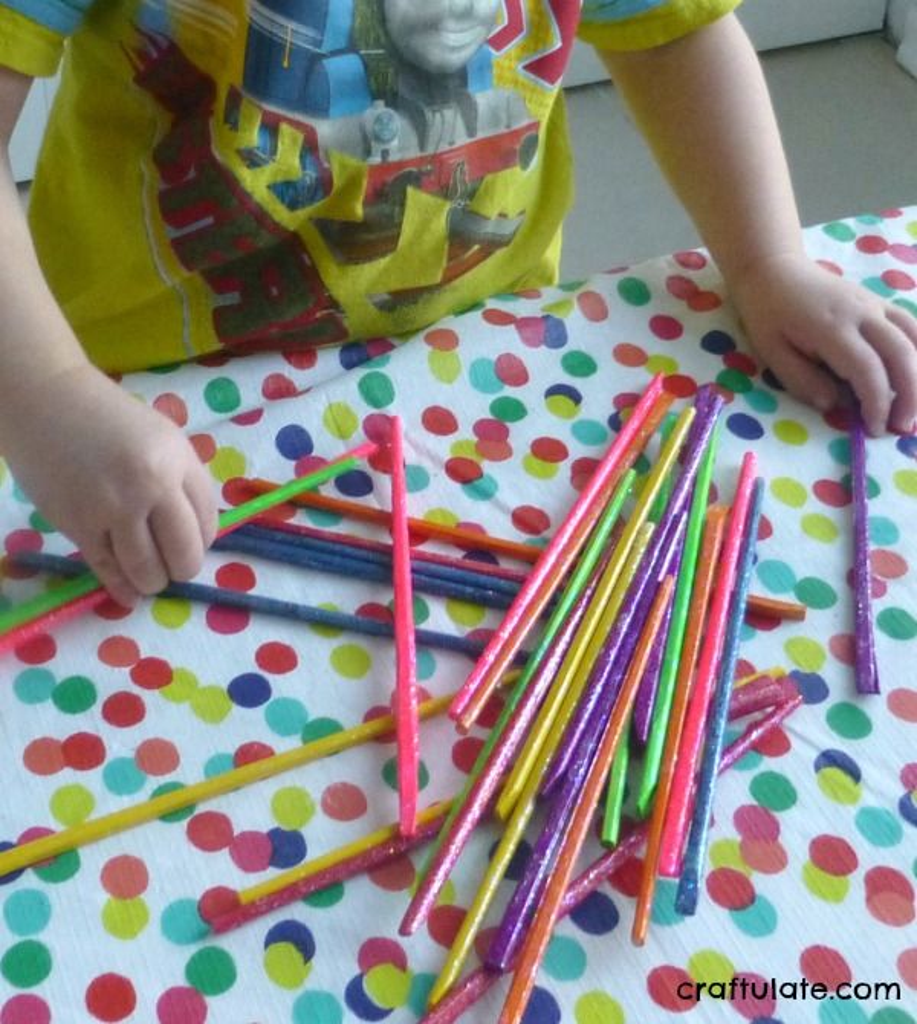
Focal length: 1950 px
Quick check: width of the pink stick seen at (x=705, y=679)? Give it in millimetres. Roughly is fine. 7 millimetres.
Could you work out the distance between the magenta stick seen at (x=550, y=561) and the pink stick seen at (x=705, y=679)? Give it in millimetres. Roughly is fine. 79 millimetres.
